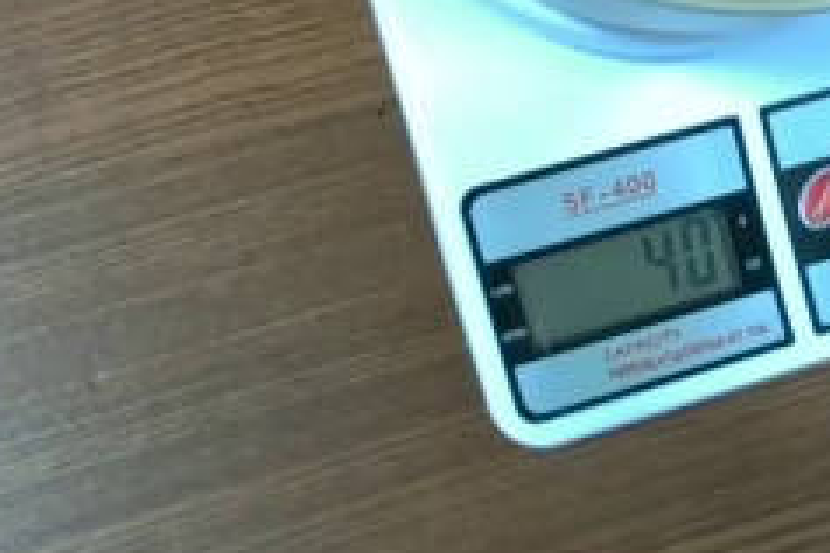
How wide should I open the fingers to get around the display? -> 2 cm
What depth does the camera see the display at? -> 26 cm
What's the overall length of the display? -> 5 cm
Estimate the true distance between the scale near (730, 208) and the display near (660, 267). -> 2 cm
